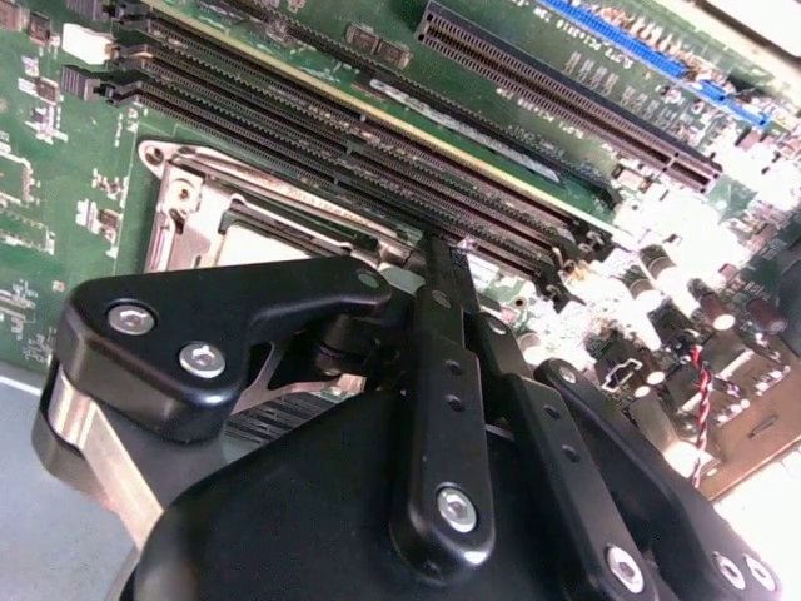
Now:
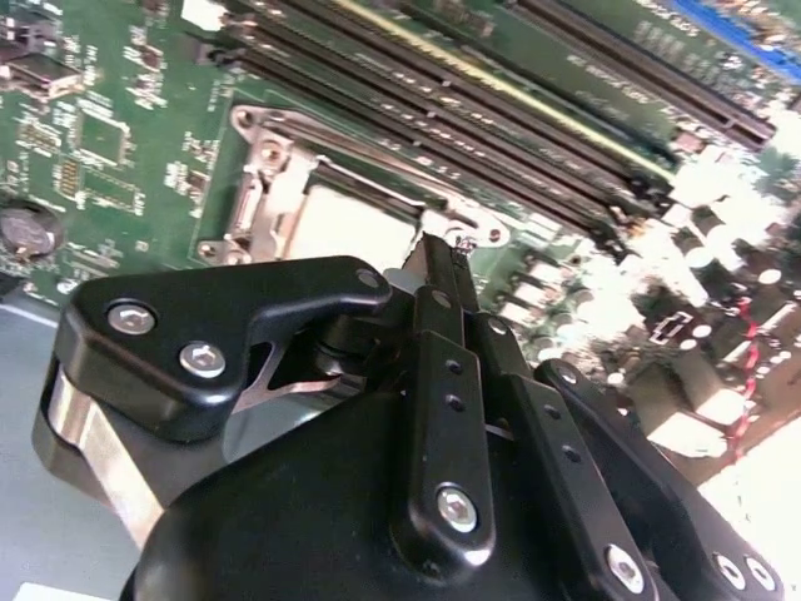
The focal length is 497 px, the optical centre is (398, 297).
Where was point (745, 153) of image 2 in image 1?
[691, 191]
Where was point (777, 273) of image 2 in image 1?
[731, 319]
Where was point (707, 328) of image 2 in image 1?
[661, 375]
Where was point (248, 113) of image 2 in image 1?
[156, 149]
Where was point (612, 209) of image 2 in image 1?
[553, 250]
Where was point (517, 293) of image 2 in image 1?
hidden
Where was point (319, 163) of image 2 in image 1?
[234, 202]
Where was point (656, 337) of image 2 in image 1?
[606, 384]
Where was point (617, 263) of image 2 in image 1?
[558, 310]
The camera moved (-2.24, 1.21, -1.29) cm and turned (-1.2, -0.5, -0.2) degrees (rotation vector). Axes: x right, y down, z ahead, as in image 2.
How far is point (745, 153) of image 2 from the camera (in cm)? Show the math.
In image 1: (691, 191)
Lens distortion: small
Without the rotation = (691, 191) rotated by (1.2, 0.5, 0.2) degrees = (699, 181)
Parallax in x = 699 - 745 = -46 px
Pixels from centre = 699 - 398 = 301 px
Depth = (focal length * move right - pixels from centre * move ahead) / parallax = (497 * (-2.24) - 301 * (-1.29)) / (-46) = (-1113.28 - (-388.29)) / (-46) = -724.99 / (-46) = 15.8 cm
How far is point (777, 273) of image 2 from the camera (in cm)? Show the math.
In image 1: (731, 319)
Lens distortion: small
Without the rotation = (731, 319) rotated by (1.2, 0.5, 0.2) degrees = (737, 310)
Parallax in x = 737 - 777 = -40 px
Pixels from centre = 737 - 398 = 339 px
Depth = (focal length * move right - pixels from centre * move ahead) / parallax = (497 * (-2.24) - 339 * (-1.29)) / (-40) = (-1113.28 - (-437.31)) / (-40) = -675.97 / (-40) = 16.9 cm
